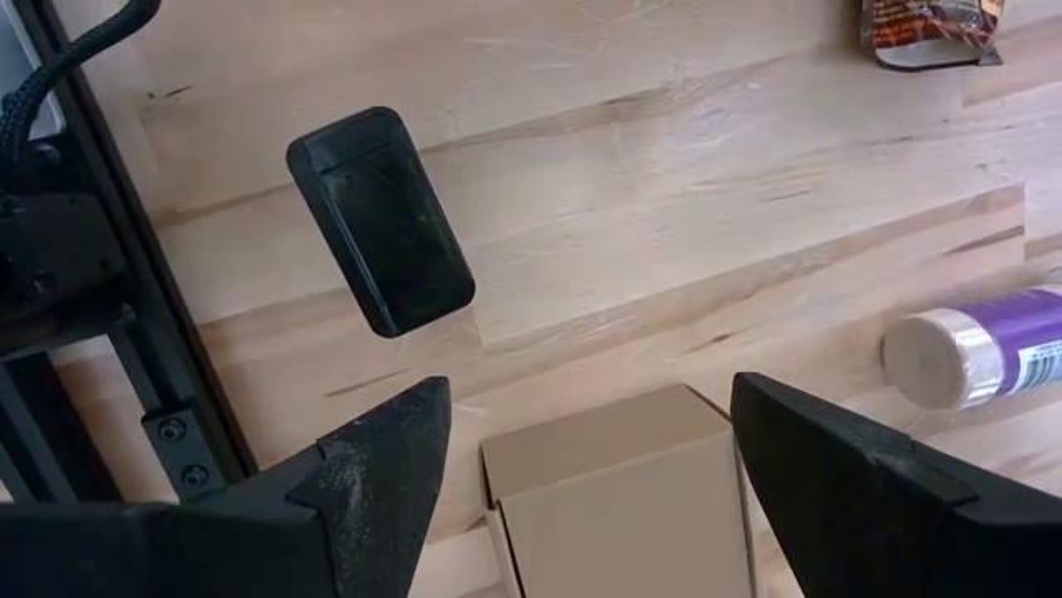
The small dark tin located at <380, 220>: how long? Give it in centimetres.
Roughly 5.7 centimetres.
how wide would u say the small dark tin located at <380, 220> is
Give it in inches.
Roughly 1.2 inches.
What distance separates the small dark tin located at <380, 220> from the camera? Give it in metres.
Roughly 0.143 metres.
